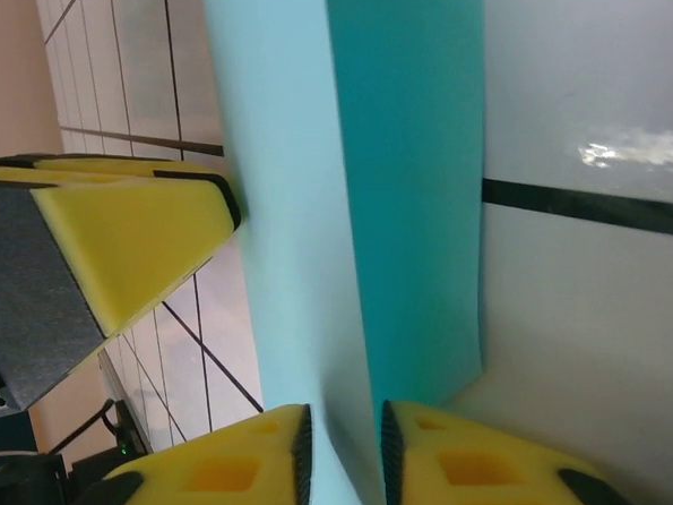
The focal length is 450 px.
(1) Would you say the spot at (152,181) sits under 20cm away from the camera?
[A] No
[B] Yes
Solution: B
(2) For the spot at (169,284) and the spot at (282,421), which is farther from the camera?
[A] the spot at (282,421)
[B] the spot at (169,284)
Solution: B
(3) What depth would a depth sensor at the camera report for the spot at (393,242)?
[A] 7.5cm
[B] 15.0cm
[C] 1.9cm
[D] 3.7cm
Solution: A
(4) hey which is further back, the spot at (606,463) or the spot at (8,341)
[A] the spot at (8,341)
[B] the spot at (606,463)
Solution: A
